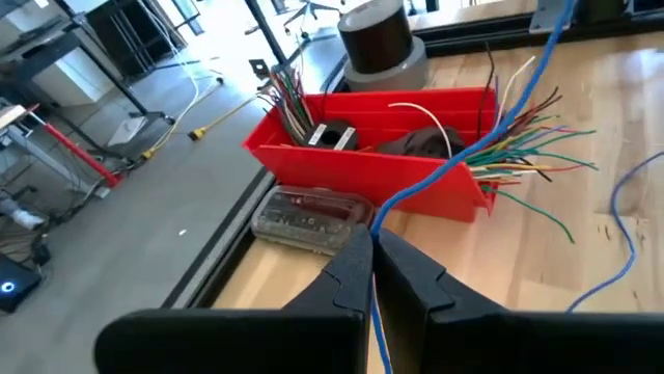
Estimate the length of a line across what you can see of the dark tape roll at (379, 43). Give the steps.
True span ~ 9.7 cm
Edges: (345, 46), (407, 25)
Span in the image = sqrt((407 - 345)**2 + (46 - 25)**2) = 65 px
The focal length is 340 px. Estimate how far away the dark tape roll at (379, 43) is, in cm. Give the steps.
Distance = focal length * true span / span in the image = 340 * 9.7 / 65 = 50.7 cm
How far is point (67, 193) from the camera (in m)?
2.683
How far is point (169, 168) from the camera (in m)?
2.440
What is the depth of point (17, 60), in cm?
219.5
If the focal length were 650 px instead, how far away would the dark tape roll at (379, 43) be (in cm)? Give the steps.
Distance = focal length * true span / span in the image = 650 * 9.7 / 65 = 97.0 cm
